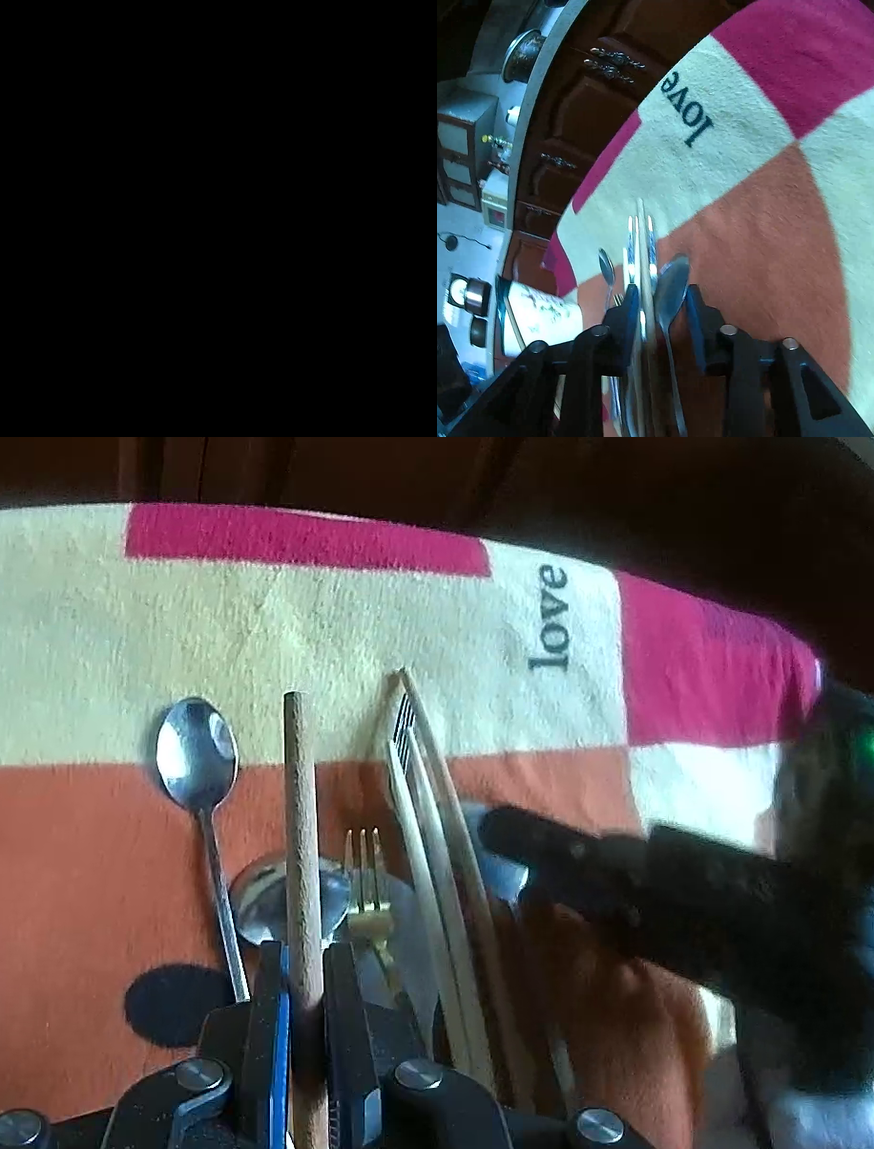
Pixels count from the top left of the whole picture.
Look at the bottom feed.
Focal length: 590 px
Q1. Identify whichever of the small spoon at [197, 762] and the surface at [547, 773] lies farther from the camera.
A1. surface at [547, 773]

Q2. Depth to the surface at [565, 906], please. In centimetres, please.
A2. 22.3

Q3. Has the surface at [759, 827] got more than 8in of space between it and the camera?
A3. yes

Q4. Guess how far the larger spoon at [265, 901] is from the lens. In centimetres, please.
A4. 18.8

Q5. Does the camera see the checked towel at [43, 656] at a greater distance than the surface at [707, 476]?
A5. no

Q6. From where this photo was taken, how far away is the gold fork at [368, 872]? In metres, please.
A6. 0.201

